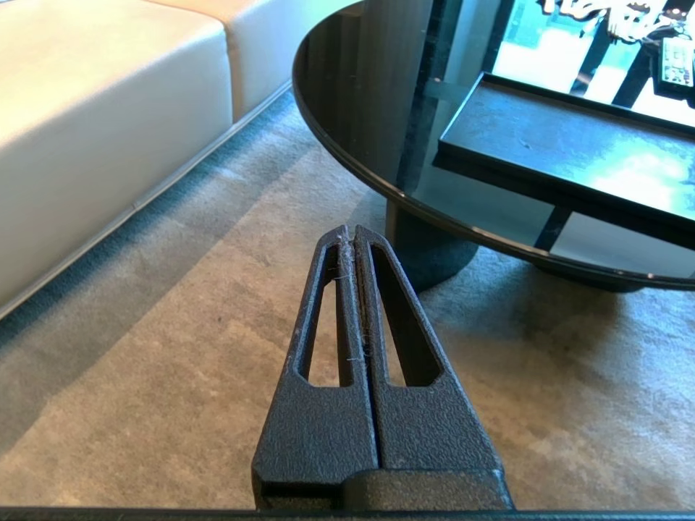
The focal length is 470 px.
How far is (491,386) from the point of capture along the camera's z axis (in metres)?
0.917

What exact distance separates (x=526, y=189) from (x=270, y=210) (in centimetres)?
73.6

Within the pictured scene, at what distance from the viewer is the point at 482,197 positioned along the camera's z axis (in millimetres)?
606

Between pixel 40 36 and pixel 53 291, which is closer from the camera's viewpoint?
pixel 40 36

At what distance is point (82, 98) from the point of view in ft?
2.496

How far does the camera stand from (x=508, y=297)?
1073 mm

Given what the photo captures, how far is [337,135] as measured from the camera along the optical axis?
0.676 metres

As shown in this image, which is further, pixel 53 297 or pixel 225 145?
pixel 225 145

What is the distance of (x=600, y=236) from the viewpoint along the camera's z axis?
574 mm

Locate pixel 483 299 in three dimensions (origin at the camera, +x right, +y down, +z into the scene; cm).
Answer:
(29.8, 8.9, 106.4)

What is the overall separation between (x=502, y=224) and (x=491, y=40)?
560 mm

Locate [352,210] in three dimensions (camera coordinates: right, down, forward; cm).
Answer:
(1.0, -12.9, 124.1)

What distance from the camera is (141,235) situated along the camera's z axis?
3.685 ft

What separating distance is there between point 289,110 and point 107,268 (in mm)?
796

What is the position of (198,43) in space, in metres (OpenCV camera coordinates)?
(-0.315, -0.456, 0.978)

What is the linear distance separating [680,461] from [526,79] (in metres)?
0.713

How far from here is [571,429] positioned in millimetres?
871

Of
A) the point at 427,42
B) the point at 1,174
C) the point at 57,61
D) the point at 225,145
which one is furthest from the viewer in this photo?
the point at 225,145

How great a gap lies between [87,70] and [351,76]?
465 millimetres

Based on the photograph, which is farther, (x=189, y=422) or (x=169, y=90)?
(x=169, y=90)

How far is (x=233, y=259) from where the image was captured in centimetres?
109.3

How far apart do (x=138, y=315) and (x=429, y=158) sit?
0.675 m

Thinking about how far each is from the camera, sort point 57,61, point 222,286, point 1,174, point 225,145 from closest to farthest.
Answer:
point 1,174 → point 57,61 → point 222,286 → point 225,145
